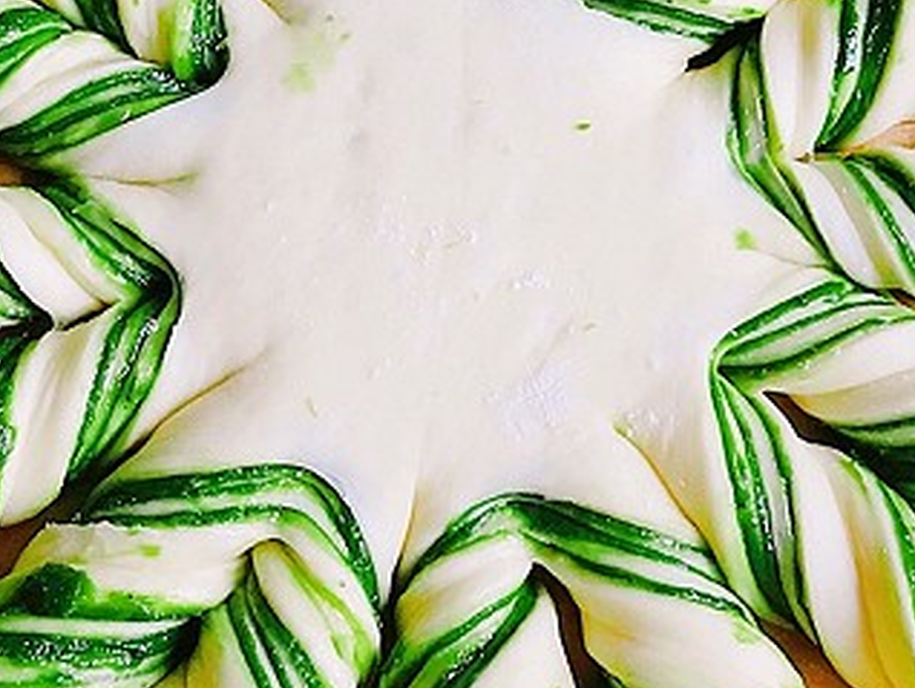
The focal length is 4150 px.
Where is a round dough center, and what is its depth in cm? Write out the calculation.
Location: (453, 231)
Edges: (125, 151), (769, 300)
Size in pixels = sqrt((769 - 125)**2 + (300 - 151)**2) = 661 px
Actual size ~ 11.2 cm
Depth = focal length * actual size / size in pixels = 4150 * 11.2 / 661 = 70.3 cm
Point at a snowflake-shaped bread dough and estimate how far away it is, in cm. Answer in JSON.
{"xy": [467, 326], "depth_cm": 69.8}
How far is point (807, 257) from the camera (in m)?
0.706
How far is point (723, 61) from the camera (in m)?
0.721
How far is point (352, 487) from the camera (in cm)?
68.7
